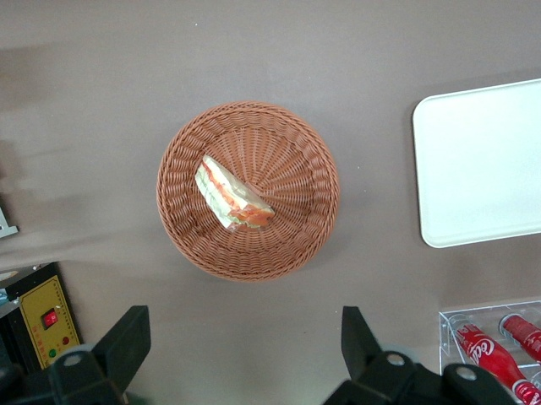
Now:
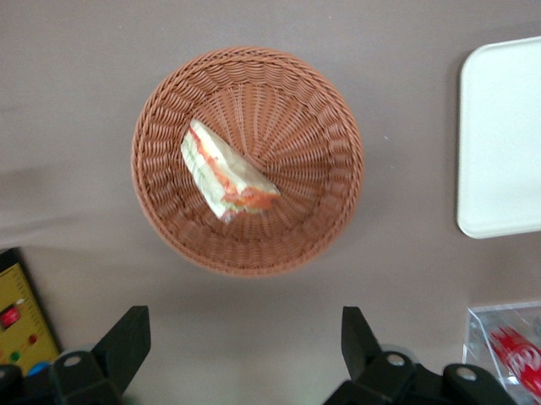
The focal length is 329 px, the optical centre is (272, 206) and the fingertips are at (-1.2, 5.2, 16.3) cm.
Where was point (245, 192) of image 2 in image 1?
[246, 208]
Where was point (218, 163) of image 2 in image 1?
[225, 187]
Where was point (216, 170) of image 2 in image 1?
[224, 193]
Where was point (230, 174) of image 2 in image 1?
[234, 195]
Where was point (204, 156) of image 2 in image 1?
[214, 183]
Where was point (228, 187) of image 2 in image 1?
[233, 205]
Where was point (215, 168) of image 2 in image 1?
[223, 191]
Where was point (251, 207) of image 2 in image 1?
[251, 222]
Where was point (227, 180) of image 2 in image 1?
[232, 199]
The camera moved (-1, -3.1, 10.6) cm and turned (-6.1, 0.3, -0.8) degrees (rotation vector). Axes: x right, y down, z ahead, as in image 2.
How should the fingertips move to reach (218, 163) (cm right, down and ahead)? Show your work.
In image 1: (225, 187)
Lens distortion: small
Corrected for the turn = (225, 187) rotated by (6.1, -0.3, 0.8) degrees = (223, 151)
Shift in y = 151 − 163 = -12 px
Pixels from centre = 151 − 206 = -55 px
Depth = (focal length × move down − pixels from centre × move ahead) / shift = (329 × (-3.1) − (-55) × 10.6) / (-12) = (-1019.9 − (-583)) / (-12) = -436.9 / (-12) = 36.4 cm
Right of the camera = (x − centre x) × depth / focal length = (218 − 272) × 36.4 / 329 = -6.0 cm
Down from the camera = (y − centre y) × depth / focal length = (163 − 206) × 36.4 / 329 = -4.8 cm
From the fingertips = (right, down, depth) − fingertips = (-6.0, -4.8, 36.4) − (-1.2, 5.2, 16.3) = (-4.8, -10.0, 20.1) cm
Would the fingertips close on that exact spot? no
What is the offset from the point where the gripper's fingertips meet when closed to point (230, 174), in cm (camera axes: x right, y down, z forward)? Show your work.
In image 1: (234, 195)
Lens distortion: small
Corrected for the turn = (234, 195) rotated by (6.1, -0.3, 0.8) degrees = (232, 159)
Shift in y = 159 − 174 = -15 px
Pixels from centre = 159 − 206 = -47 px
Depth = (focal length × move down − pixels from centre × move ahead) / shift = (329 × (-3.1) − (-47) × 10.6) / (-15) = (-1019.9 − (-498.2)) / (-15) = -521.7 / (-15) = 34.8 cm
Right of the camera = (x − centre x) × depth / focal length = (230 − 272) × 34.8 / 329 = -4.4 cm
Down from the camera = (y − centre y) × depth / focal length = (174 − 206) × 34.8 / 329 = -3.4 cm
From the fingertips = (right, down, depth) − fingertips = (-4.4, -3.4, 34.8) − (-1.2, 5.2, 16.3) = (-3.2, -8.6, 18.5) cm
Would the fingertips close on that exact spot? no
